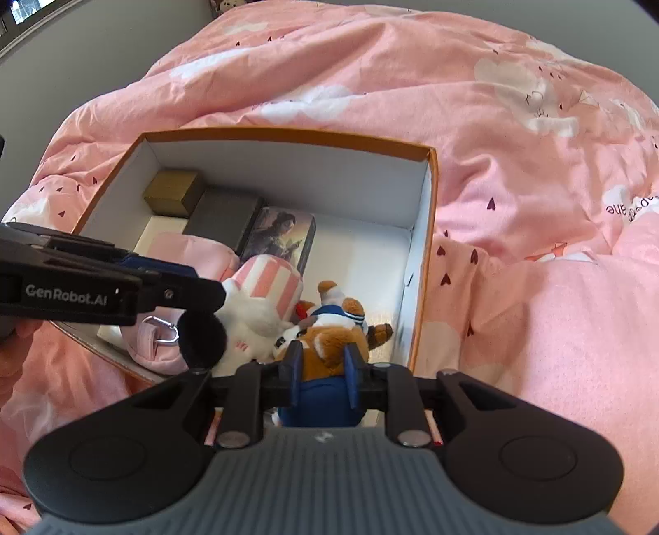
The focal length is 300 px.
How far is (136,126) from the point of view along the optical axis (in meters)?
0.40

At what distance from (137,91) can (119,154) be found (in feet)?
0.43

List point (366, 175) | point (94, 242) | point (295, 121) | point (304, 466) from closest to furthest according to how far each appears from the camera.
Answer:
point (304, 466)
point (94, 242)
point (366, 175)
point (295, 121)

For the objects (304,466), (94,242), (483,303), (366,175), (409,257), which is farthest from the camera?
(409,257)

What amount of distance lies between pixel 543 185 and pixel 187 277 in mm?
416

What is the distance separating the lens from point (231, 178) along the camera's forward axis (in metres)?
0.31

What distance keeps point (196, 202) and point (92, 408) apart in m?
0.26

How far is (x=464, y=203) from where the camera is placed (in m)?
0.32

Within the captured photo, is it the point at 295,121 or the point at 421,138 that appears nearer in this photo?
the point at 421,138

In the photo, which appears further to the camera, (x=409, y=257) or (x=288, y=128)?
(x=409, y=257)

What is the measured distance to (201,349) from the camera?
18.5cm

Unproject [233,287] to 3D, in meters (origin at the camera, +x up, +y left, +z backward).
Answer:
(-0.008, 0.068, -0.224)

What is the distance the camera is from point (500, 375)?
0.654 feet

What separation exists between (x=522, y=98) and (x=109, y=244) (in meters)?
0.56

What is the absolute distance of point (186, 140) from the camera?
272 millimetres

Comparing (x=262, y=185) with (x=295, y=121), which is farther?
(x=295, y=121)

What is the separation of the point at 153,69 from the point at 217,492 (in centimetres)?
84.1

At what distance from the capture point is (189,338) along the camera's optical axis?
0.609 feet

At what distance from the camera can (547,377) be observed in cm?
15.9

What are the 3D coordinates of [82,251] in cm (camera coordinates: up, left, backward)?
(1.6, 14.9, -14.7)

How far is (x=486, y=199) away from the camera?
298 mm

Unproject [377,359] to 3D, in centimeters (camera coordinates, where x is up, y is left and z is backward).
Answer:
(-7.1, -4.5, -25.6)

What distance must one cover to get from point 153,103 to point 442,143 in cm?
43.5
